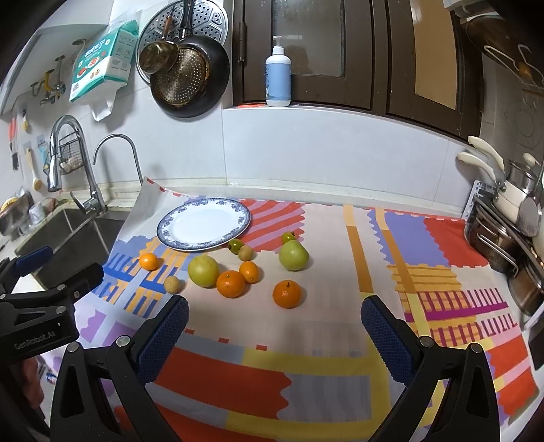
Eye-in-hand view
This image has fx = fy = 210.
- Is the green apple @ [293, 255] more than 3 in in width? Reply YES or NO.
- NO
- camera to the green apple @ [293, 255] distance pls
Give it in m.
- around 0.326 m
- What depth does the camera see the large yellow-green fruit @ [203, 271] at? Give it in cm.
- around 29.4 cm
